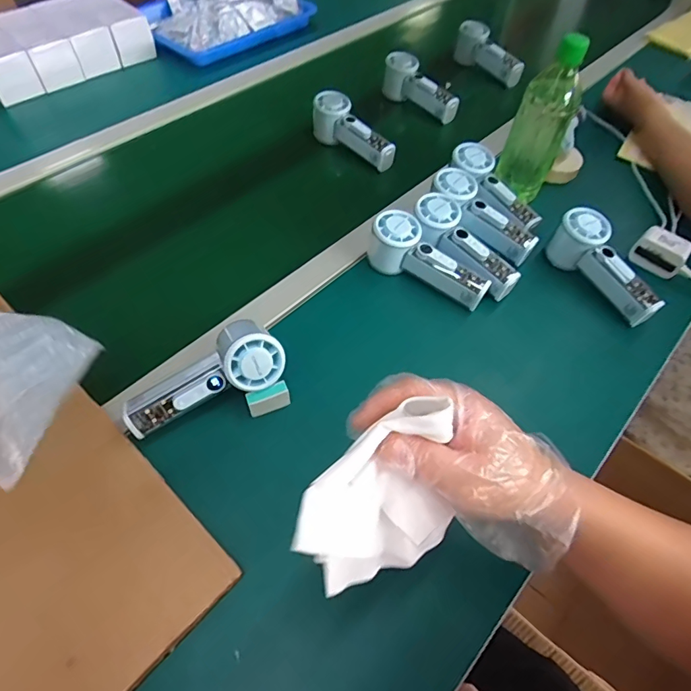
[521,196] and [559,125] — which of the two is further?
[521,196]

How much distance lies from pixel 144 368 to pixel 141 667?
36.9 centimetres

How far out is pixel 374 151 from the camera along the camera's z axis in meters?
0.685

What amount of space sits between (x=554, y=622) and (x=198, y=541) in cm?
53.4

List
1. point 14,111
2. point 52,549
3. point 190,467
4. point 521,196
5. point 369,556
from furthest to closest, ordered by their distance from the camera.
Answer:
1. point 14,111
2. point 521,196
3. point 190,467
4. point 52,549
5. point 369,556

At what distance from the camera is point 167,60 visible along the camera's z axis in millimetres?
859

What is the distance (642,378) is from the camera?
0.689m

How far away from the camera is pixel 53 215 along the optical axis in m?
0.564

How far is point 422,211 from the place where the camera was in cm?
55.3

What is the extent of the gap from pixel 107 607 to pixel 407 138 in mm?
805

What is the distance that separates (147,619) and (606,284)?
0.573 m

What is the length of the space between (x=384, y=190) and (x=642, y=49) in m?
0.784

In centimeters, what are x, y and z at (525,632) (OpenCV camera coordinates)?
(24.4, 38.9, 62.8)

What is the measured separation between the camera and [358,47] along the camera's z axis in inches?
30.63

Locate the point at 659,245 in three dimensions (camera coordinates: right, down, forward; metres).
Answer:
(0.386, -0.123, 0.571)

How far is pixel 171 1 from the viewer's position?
37.30 inches

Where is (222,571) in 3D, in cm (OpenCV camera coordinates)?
(-9.8, 18.0, 37.0)

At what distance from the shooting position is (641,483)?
82.4cm

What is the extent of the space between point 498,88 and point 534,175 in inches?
15.03

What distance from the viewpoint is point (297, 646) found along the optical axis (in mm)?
358

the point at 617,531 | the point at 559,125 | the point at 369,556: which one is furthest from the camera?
the point at 559,125

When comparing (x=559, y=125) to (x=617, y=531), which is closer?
(x=617, y=531)

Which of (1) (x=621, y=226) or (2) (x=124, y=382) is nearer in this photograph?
(2) (x=124, y=382)
